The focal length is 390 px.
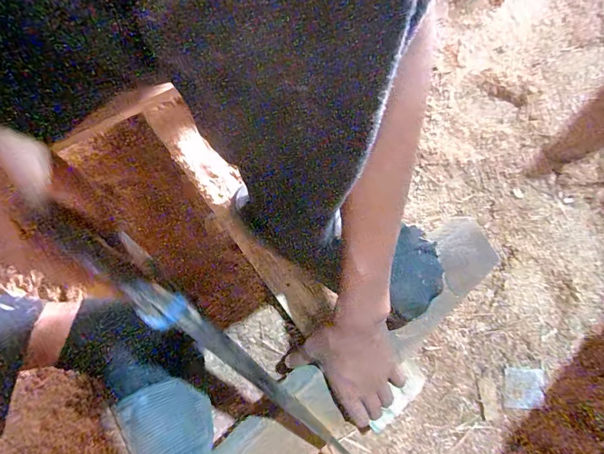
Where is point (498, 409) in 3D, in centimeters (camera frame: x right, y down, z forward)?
(24.8, 23.0, 48.7)

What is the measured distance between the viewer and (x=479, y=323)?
19.59 inches

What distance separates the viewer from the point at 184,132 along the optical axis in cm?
50.6

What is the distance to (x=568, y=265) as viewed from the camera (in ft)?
1.645

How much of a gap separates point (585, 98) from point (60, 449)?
0.845 metres

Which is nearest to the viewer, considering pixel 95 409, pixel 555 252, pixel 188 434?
pixel 188 434

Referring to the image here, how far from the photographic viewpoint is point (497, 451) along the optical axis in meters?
0.476

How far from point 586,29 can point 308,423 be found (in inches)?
28.00

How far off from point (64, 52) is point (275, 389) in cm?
41.4

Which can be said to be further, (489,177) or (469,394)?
(489,177)

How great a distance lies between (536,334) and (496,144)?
0.867ft

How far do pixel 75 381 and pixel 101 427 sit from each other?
6.4 centimetres

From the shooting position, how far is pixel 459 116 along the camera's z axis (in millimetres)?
573

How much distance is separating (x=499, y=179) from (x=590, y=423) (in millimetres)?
333

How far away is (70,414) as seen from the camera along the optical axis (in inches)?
18.36

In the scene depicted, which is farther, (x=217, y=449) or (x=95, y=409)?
(x=95, y=409)

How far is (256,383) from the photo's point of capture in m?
0.488

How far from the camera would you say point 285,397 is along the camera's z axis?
48.2 centimetres

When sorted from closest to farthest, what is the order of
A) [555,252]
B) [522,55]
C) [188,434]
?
[188,434] < [555,252] < [522,55]

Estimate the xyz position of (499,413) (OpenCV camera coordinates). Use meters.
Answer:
(0.249, 0.235, 0.486)

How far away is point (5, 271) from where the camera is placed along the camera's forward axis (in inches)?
20.43

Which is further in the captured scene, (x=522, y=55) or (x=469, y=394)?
(x=522, y=55)

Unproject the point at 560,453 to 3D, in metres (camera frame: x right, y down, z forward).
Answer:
(0.321, 0.281, 0.478)
